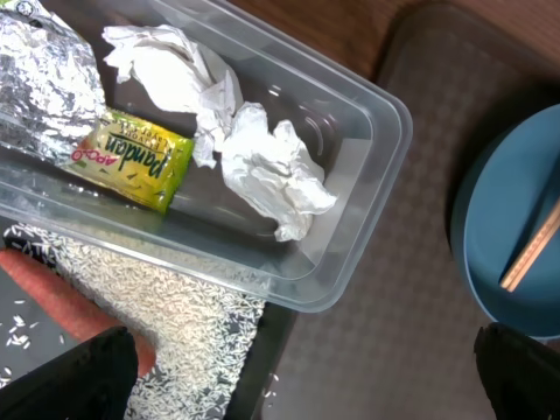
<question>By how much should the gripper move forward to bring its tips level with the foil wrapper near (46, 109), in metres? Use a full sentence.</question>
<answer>Projected onto the approach axis, the distance from the fingertips to the foil wrapper near (46, 109) comes to 0.173 metres.</answer>
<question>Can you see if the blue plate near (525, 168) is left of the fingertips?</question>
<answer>No.</answer>
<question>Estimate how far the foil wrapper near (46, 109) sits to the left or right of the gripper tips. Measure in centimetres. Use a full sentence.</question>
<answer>The lateral offset of the foil wrapper near (46, 109) from the gripper fingertips is 16.4 centimetres to the left.</answer>
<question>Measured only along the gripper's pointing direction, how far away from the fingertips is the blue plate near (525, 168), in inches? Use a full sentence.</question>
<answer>The remaining forward travel before the fingers are even with the blue plate near (525, 168) is 10.2 inches.</answer>
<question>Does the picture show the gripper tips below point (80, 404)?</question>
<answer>No.</answer>
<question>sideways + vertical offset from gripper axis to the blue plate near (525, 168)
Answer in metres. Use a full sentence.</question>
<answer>To center the blue plate near (525, 168) on the tool axis, the gripper moves 0.204 metres to the right and 0.045 metres down.</answer>
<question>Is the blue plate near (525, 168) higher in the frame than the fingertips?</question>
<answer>Yes.</answer>
